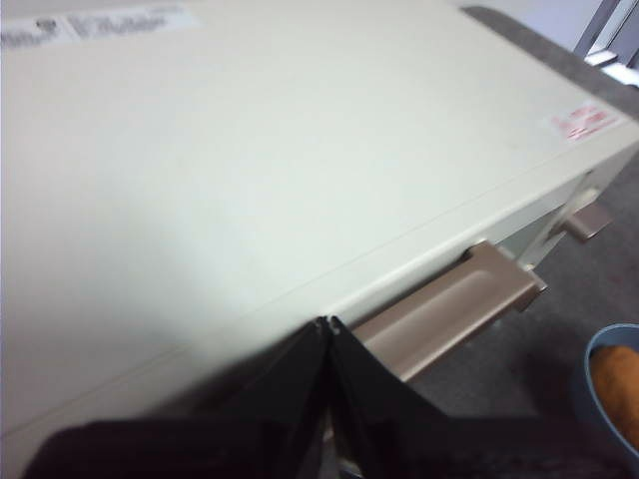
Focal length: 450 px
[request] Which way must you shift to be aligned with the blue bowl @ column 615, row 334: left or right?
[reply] right
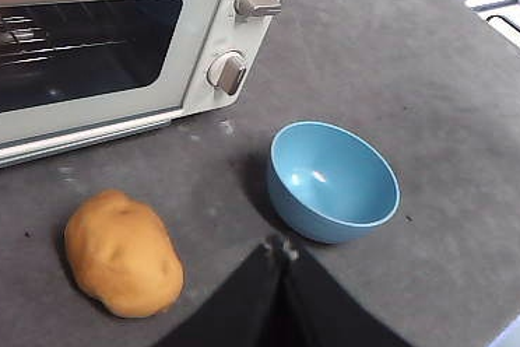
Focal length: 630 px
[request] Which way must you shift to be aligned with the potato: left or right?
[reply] left
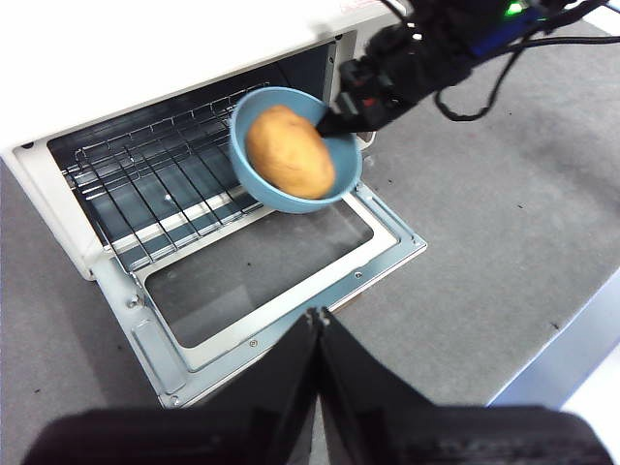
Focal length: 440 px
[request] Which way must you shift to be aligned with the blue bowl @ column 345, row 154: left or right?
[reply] right
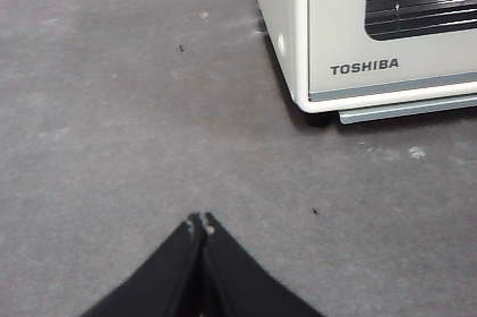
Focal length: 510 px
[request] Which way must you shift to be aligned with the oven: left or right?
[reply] right
